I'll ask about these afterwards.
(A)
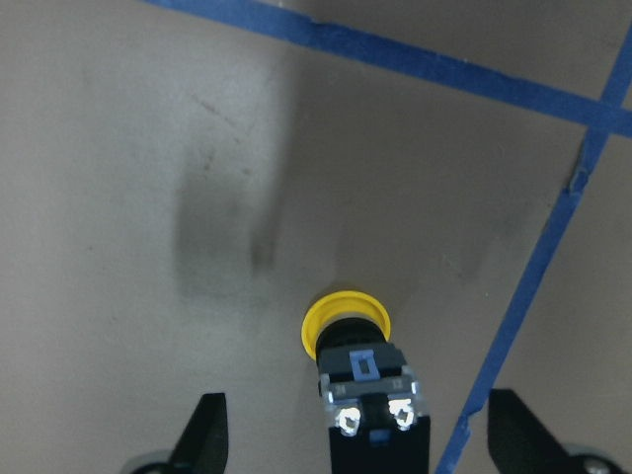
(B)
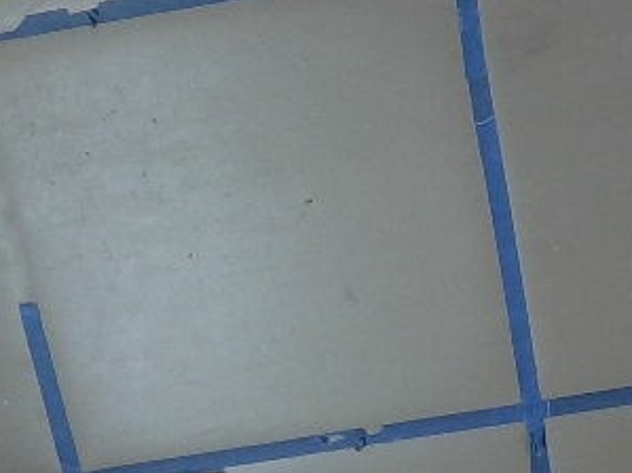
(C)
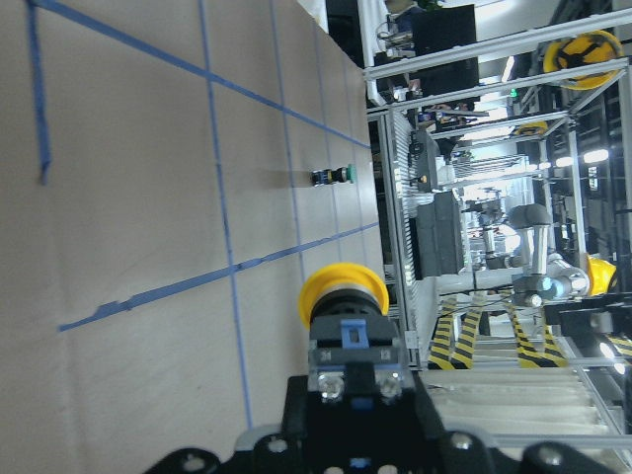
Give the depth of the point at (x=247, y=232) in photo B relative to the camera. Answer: 507 mm
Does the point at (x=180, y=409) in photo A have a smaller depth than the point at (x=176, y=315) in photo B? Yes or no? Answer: Yes
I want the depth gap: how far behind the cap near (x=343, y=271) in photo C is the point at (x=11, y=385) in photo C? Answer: 96 mm
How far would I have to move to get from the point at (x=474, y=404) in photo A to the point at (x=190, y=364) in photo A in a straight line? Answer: 138 mm
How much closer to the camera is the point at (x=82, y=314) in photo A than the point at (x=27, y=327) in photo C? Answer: 112 mm
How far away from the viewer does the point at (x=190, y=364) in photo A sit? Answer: 207 mm
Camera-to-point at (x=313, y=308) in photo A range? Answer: 202 mm
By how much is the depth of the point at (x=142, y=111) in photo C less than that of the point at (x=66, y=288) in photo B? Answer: 88 mm
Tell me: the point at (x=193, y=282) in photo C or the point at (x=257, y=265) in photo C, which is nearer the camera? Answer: The point at (x=193, y=282) in photo C
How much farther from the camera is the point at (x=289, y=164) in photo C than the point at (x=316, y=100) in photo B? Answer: 278 mm
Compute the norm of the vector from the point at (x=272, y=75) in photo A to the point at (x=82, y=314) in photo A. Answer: 126 mm
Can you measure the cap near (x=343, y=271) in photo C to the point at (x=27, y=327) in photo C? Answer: 238 mm
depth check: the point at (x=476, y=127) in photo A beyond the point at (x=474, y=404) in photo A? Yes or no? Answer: No
